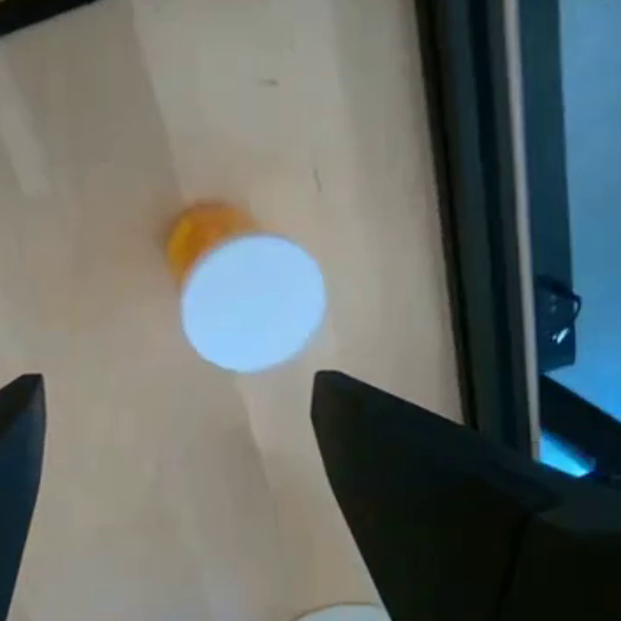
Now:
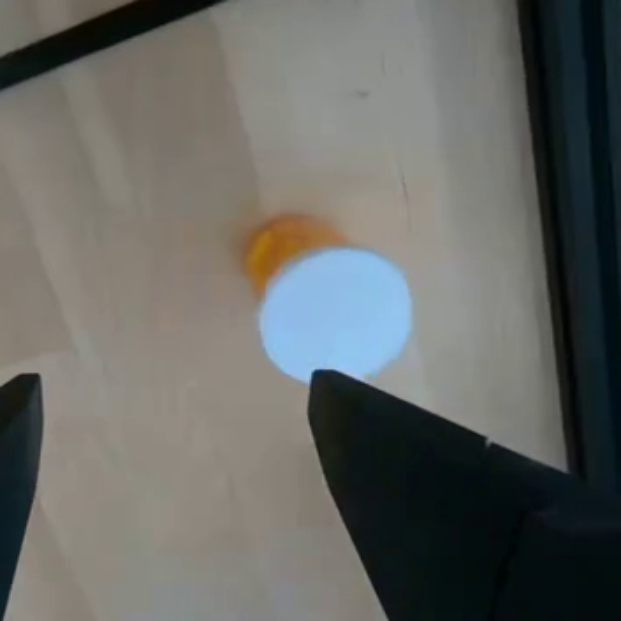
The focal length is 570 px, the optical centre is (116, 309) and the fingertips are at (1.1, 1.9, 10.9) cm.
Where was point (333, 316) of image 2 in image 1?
[252, 303]
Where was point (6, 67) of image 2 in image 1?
out of view
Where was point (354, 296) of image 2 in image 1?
[270, 282]
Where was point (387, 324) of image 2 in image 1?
[303, 308]
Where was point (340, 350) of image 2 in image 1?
[262, 336]
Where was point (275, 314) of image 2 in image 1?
[195, 302]
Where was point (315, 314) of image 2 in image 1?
[234, 301]
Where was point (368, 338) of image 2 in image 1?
[287, 322]
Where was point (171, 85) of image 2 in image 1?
[87, 71]
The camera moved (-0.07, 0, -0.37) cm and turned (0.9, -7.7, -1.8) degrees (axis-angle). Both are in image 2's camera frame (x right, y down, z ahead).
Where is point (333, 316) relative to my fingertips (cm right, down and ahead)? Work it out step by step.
Same point in image 1: (252, 303)
Lens distortion: small
Corrected for the turn = (252, 303) rotated by (-0.9, 7.7, 1.8) degrees = (336, 318)
Parallax in x = 336 - 333 = 3 px, too small to triangulate
Depth ≈ 16.8 cm
Right of the camera = (x - centre x) * depth / focal length = (333 - 116) * 16.8 / 570 = 6.4 cm
Down from the camera = (y - centre y) * depth / focal length = (316 - 309) * 16.8 / 570 = 0.2 cm
Offset = (right, down, depth) - fingertips = (6.4, 0.2, 16.8) - (1.1, 1.9, 10.9) = (5.3, -1.7, 5.9) cm
Would the fingertips close on that exact spot? no
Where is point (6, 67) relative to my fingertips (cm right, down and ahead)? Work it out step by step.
Same point in image 1: out of view, so can't triangulate
Depth ≈ 20.9 cm
Right of the camera = (x - centre x) * depth / focal length = (6 - 116) * 20.9 / 570 = -4.0 cm
Down from the camera = (y - centre y) * depth / focal length = (67 - 309) * 20.9 / 570 = -8.9 cm
Offset = (right, down, depth) - fingertips = (-4.0, -8.9, 20.9) - (1.1, 1.9, 10.9) = (-5.1, -10.8, 10.0) cm
Would the fingertips close on that exact spot? no
